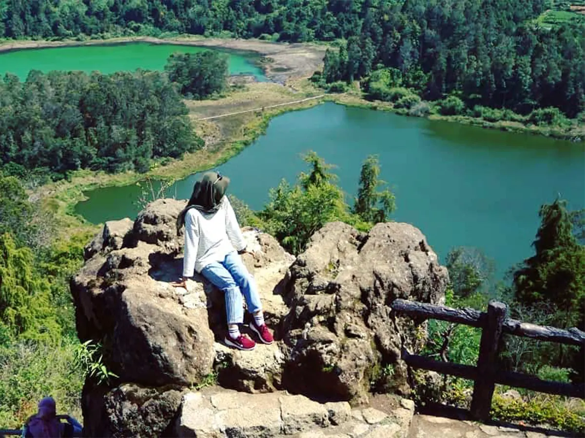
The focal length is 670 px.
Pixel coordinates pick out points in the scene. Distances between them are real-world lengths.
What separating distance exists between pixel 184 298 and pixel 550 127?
54.1m

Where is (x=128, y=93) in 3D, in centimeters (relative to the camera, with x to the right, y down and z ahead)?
(-1237, -949, 5066)

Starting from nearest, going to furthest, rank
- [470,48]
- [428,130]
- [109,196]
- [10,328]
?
[10,328] → [109,196] → [428,130] → [470,48]

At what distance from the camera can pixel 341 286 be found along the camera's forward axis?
496 centimetres

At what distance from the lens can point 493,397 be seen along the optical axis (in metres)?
5.20

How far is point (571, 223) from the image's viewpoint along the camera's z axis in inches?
803

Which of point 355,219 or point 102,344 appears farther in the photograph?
point 355,219

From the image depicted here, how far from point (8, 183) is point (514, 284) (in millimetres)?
22172

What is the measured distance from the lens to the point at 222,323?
5.11 m

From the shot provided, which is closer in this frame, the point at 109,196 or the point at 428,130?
the point at 109,196

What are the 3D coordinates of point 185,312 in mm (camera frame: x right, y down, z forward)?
(-792, 691, 4934)

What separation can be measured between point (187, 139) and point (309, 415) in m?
46.9

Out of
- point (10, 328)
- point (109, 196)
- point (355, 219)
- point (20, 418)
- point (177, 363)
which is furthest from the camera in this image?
point (109, 196)

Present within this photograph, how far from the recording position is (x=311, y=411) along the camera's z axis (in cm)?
449

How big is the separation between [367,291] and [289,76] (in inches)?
2738

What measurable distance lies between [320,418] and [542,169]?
42.6 metres

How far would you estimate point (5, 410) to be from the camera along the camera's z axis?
8297 mm

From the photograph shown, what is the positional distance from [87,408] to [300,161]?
40.2 m

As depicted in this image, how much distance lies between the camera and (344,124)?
54.8 metres

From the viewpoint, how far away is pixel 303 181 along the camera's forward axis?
21.5 m

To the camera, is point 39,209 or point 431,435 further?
point 39,209

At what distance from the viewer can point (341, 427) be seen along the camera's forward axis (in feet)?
14.7

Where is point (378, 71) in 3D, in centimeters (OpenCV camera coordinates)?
(878, -1518, 6875)
